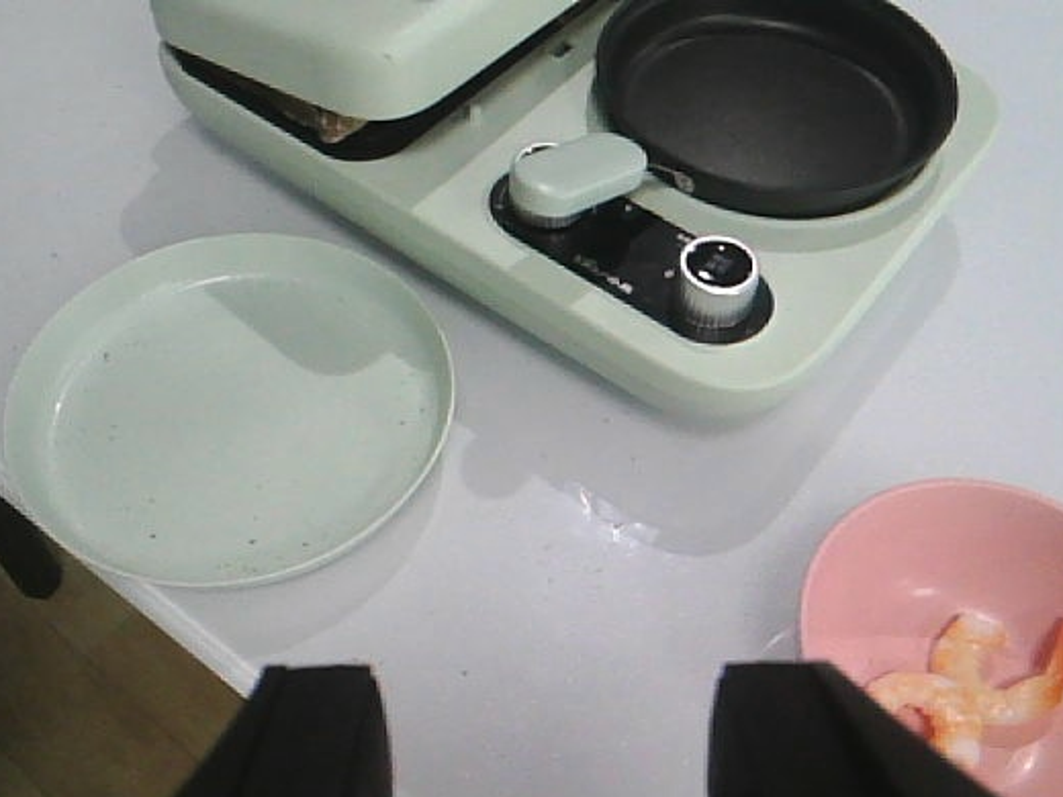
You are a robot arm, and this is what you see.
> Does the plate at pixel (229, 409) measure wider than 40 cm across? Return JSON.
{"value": false}
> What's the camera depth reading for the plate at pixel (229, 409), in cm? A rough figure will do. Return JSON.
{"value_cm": 44}
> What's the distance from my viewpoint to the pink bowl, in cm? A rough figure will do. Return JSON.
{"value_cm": 38}
